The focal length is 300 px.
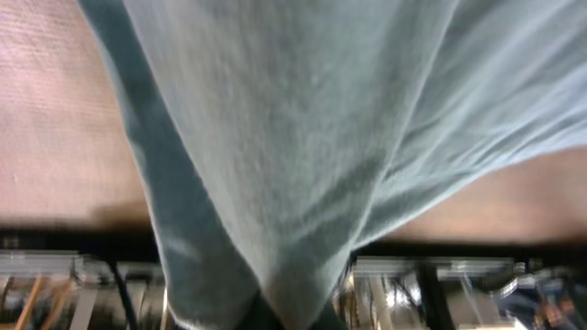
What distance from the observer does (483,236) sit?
0.316m

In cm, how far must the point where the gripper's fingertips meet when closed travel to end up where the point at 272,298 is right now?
3.0

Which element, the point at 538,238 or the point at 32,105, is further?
the point at 538,238

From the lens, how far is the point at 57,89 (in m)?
0.130

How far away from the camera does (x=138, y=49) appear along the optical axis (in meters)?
0.115

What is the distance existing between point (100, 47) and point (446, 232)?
0.313 meters

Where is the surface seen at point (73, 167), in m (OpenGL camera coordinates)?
(-0.132, -0.001, -0.176)

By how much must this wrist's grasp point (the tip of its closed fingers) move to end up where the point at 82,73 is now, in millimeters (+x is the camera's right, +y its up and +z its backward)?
(-89, 73, -29)

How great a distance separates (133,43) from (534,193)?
29.9 centimetres

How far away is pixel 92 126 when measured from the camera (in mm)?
150

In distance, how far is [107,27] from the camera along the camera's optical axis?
0.108 metres

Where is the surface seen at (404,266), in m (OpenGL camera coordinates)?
(0.120, -0.109, -0.322)

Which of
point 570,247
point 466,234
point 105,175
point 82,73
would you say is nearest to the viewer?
point 82,73

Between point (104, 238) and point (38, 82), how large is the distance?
17.8cm

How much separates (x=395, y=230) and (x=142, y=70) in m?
0.252

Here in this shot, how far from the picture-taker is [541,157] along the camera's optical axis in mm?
198

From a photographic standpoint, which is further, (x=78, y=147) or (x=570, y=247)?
(x=570, y=247)

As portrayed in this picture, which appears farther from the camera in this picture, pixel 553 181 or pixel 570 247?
pixel 570 247

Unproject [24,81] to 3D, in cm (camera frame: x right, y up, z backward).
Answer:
(-11.5, 3.6, -12.6)

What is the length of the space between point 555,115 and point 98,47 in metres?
0.227

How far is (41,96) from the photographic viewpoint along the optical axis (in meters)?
0.133

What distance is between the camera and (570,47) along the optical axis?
0.132 metres

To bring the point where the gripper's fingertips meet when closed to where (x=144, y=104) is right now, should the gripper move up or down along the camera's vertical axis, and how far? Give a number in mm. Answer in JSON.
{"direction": "up", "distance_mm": 61}

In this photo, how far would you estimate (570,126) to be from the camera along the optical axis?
17.0 cm

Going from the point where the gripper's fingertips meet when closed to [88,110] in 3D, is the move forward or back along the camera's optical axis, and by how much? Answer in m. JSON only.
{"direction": "forward", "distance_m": 0.046}

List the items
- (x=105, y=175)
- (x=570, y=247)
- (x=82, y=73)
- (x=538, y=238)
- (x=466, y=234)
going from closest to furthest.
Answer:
(x=82, y=73), (x=105, y=175), (x=466, y=234), (x=538, y=238), (x=570, y=247)

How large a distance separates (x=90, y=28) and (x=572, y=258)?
536mm
